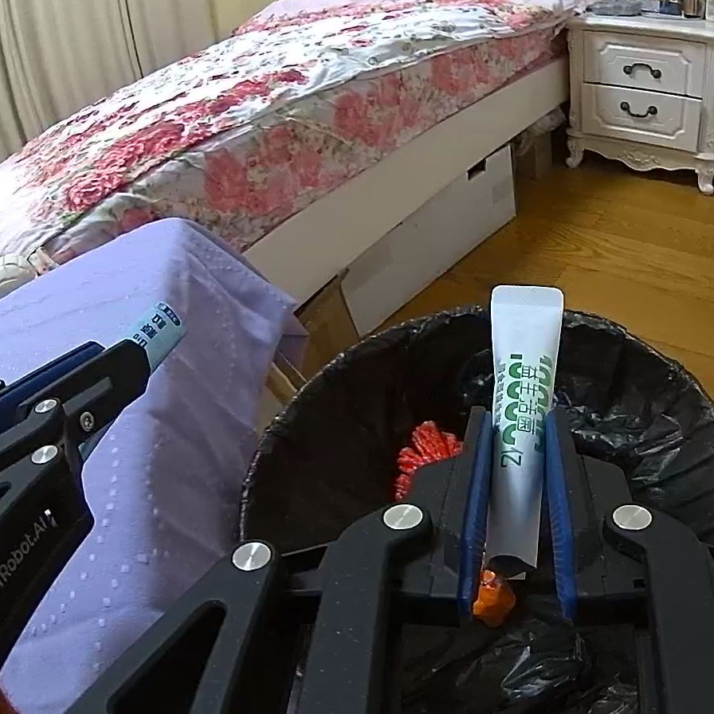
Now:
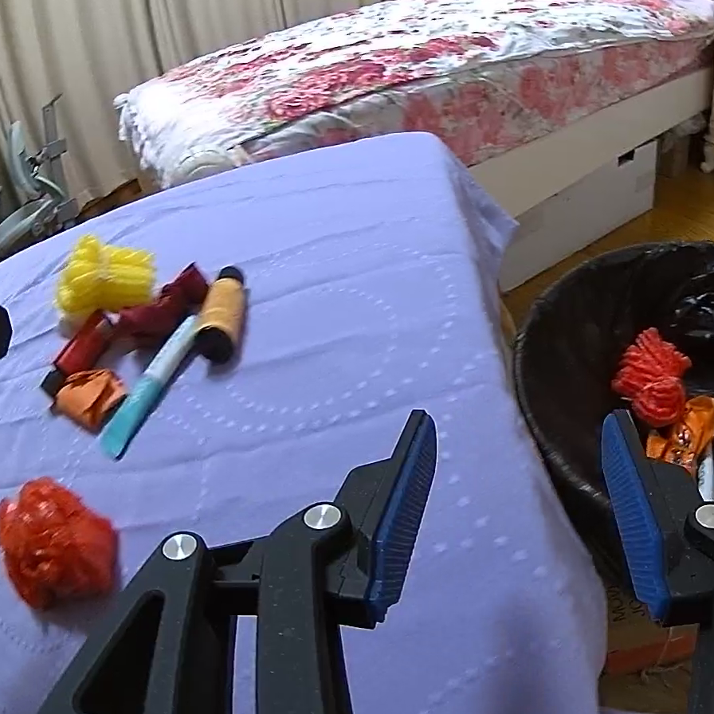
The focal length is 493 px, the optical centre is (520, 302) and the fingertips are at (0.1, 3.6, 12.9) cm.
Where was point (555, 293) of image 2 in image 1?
[294, 411]
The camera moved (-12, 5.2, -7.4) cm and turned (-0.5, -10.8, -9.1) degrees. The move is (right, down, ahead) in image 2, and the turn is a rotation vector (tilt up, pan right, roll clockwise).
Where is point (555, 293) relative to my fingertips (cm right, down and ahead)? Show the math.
Match in image 1: (294, 411)
Lens distortion: too large to triangulate
Depth by eye ~ 37.0 cm
Right of the camera = (x - centre x) * depth / focal length = (555 - 520) * 37.0 / 493 = 2.6 cm
Down from the camera = (y - centre y) * depth / focal length = (293 - 302) * 37.0 / 493 = -0.7 cm
From the fingertips = (right, down, depth) - fingertips = (2.6, -0.7, 37.0) - (0.1, 3.6, 12.9) = (2.5, -4.3, 24.1) cm
Between the fingers? no
